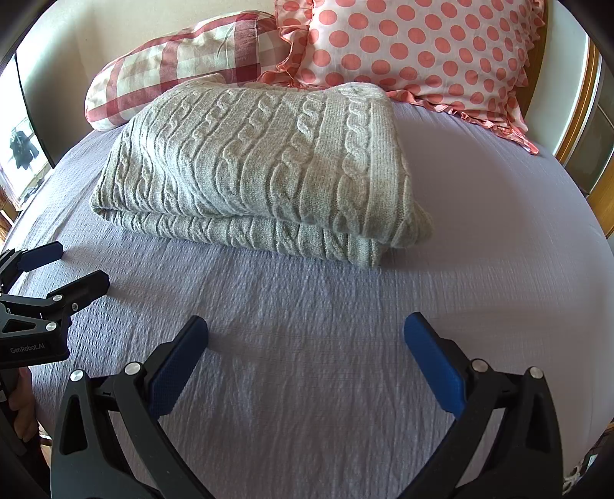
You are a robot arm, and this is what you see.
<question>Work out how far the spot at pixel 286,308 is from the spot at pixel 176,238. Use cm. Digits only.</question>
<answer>9.1</answer>
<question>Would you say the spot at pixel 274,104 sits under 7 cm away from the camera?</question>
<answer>nope</answer>
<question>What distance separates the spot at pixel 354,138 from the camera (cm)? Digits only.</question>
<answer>11.0</answer>
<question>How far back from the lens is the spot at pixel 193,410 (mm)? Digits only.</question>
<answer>86</answer>
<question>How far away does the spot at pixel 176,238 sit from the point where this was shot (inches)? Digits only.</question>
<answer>5.7</answer>
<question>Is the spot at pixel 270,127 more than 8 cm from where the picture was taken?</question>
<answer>yep</answer>
